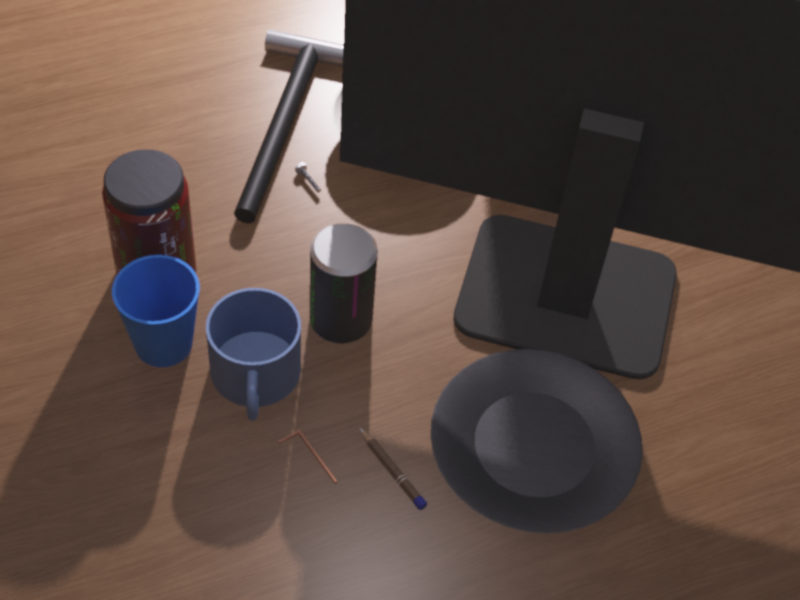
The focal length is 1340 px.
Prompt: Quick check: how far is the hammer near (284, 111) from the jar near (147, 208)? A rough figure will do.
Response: Approximately 1ft.

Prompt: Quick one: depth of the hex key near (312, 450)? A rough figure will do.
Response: About 4ft from the camera.

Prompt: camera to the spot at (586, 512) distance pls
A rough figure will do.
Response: It's 4ft away.

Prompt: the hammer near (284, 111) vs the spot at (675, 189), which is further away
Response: The hammer near (284, 111) is farther.

